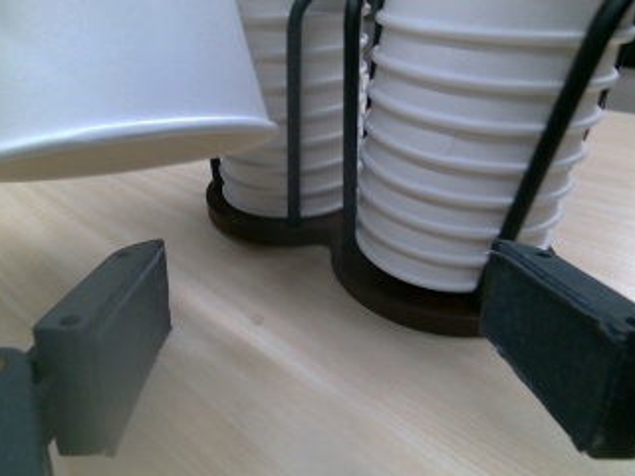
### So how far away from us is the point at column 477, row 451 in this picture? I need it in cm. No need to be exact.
~14 cm

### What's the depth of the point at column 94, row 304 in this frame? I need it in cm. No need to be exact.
~7 cm

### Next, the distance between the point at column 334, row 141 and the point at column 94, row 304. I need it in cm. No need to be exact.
~17 cm

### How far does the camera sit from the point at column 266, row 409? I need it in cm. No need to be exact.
~15 cm

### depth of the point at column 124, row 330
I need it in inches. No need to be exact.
~3 in

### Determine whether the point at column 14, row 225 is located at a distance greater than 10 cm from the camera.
yep

